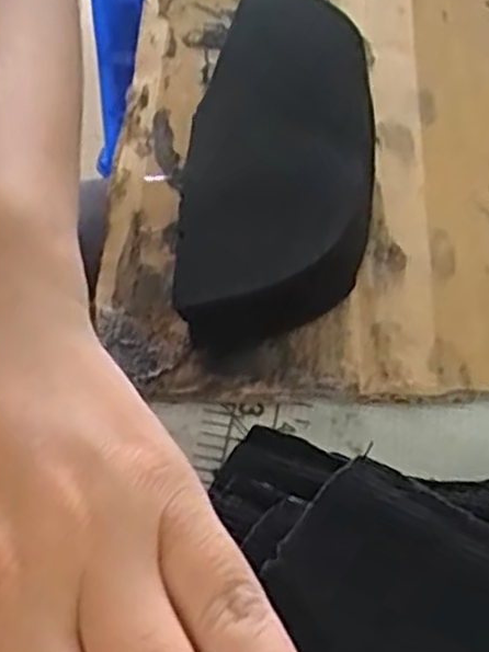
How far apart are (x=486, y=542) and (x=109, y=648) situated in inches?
2.82

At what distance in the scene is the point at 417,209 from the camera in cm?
23.6

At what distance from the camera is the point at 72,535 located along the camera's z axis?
0.137m

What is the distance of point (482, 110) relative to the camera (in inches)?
10.42

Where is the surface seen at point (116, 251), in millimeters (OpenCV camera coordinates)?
(-35, -20, 224)

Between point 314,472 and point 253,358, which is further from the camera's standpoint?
point 253,358

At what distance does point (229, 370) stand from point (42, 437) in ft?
0.212

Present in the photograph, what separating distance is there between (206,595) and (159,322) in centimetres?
8.7

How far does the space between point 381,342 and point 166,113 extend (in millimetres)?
102

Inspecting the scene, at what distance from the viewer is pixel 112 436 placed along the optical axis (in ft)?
0.502

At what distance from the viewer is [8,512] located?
13.8 cm

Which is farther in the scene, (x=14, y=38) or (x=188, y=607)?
(x=14, y=38)

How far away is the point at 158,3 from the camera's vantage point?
11.41 inches

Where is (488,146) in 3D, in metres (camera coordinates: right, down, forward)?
(0.072, -0.054, 0.254)

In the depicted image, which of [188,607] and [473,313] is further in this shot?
[473,313]

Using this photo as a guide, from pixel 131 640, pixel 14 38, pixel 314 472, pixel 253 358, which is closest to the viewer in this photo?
pixel 131 640

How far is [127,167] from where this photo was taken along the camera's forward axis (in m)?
0.243

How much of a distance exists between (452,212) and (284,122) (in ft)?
0.179

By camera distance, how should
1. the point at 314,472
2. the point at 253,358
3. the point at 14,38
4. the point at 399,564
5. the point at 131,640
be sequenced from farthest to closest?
1. the point at 14,38
2. the point at 253,358
3. the point at 314,472
4. the point at 399,564
5. the point at 131,640

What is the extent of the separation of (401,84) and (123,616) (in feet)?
0.655

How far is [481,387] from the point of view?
20.6cm

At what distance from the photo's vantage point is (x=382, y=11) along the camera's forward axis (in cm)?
29.5

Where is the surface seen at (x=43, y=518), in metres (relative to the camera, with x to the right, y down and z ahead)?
(-0.034, 0.033, 0.138)
